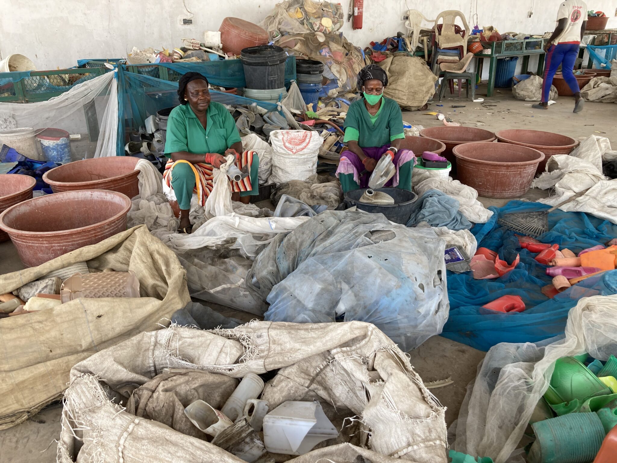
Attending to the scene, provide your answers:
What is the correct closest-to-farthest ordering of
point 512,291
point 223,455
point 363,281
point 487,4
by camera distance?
1. point 223,455
2. point 363,281
3. point 512,291
4. point 487,4

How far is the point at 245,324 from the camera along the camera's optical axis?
1.88 m

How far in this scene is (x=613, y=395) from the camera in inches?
63.2

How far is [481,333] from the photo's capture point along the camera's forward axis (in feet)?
7.18

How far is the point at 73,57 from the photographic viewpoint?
595 centimetres

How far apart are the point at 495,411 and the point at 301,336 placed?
2.45 ft

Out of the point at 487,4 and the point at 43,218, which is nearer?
the point at 43,218

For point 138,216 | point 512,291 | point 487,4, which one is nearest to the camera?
point 512,291

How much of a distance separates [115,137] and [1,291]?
2.28 meters

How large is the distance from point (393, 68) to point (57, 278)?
23.5 ft

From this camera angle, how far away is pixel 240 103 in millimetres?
4887

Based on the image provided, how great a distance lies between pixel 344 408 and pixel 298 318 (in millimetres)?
458

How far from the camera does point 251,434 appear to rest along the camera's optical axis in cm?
153

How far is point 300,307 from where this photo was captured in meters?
2.07

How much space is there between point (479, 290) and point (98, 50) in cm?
585

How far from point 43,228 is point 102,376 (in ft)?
4.83

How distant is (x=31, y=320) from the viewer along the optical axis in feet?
5.93

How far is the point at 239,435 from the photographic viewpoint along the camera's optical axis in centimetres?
150

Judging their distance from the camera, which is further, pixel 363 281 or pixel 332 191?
pixel 332 191

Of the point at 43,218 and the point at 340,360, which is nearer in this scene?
the point at 340,360

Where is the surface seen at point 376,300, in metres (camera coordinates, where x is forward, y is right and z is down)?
(2.04, 0.30, 0.31)

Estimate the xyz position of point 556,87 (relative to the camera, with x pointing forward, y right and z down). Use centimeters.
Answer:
(920, 501, -290)

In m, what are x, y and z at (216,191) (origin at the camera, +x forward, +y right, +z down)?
(3.18, -0.64, -0.28)
